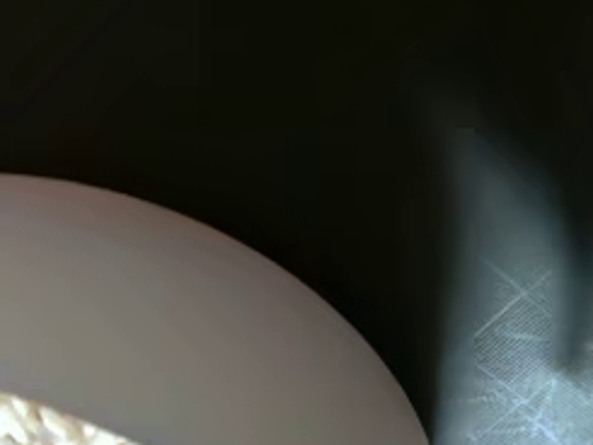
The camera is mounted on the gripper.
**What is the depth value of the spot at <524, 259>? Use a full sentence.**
The distance between the lens and the spot at <524, 259> is 9.5 cm.

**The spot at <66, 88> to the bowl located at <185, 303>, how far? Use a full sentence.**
The spot at <66, 88> and the bowl located at <185, 303> are 3.4 cm apart.

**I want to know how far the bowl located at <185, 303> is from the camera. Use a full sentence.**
Along the camera's viewing axis, the bowl located at <185, 303> is 7.6 cm out.

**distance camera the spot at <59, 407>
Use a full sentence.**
The spot at <59, 407> is at a depth of 6.2 cm.

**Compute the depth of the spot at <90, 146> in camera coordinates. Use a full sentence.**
The spot at <90, 146> has a depth from the camera of 10.0 cm.

